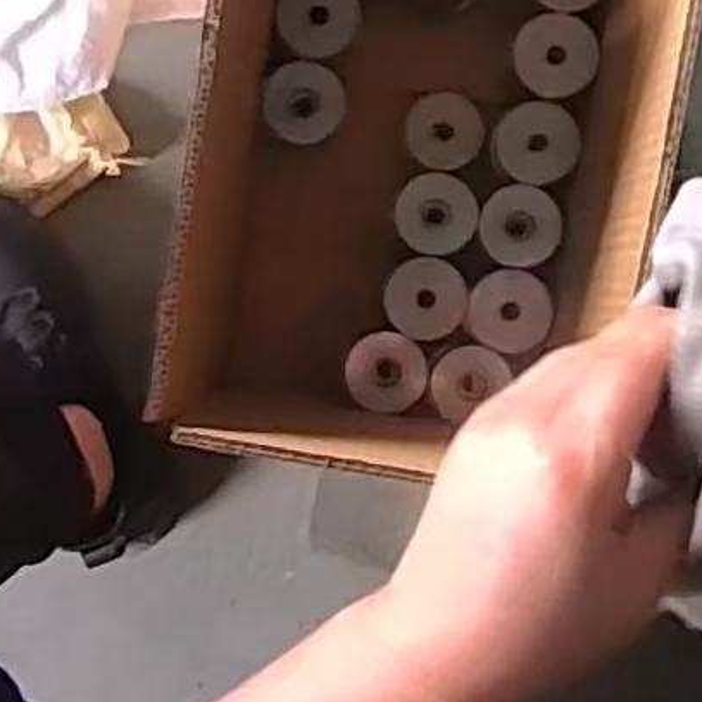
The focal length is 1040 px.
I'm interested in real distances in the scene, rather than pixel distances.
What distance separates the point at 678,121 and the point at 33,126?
1.358ft

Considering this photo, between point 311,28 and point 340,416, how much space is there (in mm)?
222

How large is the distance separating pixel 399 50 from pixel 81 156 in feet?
0.693

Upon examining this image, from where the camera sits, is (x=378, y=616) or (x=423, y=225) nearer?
(x=378, y=616)

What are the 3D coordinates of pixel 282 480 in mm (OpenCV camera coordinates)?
(-46, 86, 698)

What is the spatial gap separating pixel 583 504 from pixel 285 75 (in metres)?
0.390

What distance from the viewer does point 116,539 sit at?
0.590 meters

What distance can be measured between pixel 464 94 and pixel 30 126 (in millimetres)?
279

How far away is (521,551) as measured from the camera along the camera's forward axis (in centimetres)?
27.5

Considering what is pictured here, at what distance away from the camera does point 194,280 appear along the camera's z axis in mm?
470

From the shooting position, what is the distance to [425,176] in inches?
24.09

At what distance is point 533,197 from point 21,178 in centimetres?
32.2

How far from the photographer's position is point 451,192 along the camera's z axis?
61.2 cm

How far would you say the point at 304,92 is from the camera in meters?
0.599

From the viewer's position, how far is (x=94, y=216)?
0.664 m

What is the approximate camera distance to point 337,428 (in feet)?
1.964

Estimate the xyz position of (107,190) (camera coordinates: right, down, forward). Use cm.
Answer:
(-15.6, -10.3, 66.4)

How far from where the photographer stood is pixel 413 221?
2.004 ft

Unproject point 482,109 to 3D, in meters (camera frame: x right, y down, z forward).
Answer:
(0.082, -0.151, 0.651)
